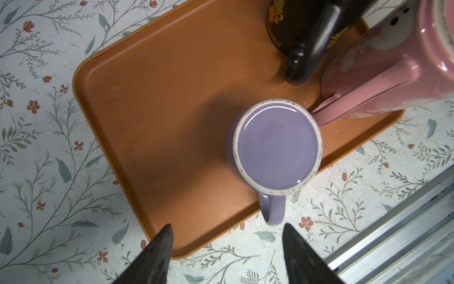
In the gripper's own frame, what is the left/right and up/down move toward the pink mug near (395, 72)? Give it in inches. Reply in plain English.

To center the pink mug near (395, 72) on the tool axis, the gripper moves 5.3in to the right and 3.1in up.

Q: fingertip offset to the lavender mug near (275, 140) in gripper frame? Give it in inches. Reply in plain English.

The three-part move needed to put the fingertips on the lavender mug near (275, 140) is 1.6in to the right, 1.2in up and 2.2in forward.

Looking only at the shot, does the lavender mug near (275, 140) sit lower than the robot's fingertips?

No.

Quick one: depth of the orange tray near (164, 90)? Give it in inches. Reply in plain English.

Measured from the camera, the orange tray is 8.5in away.

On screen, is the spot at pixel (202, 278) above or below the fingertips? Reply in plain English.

In the picture, the spot at pixel (202, 278) is below the fingertips.

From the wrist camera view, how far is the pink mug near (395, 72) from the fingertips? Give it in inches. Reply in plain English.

The pink mug near (395, 72) sits 6.8in from the gripper's fingertips.

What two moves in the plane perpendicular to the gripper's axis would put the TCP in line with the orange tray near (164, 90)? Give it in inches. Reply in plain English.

Aligning the claw with the orange tray near (164, 90) in gripper coordinates takes 3.2in to the left and 2.0in up.

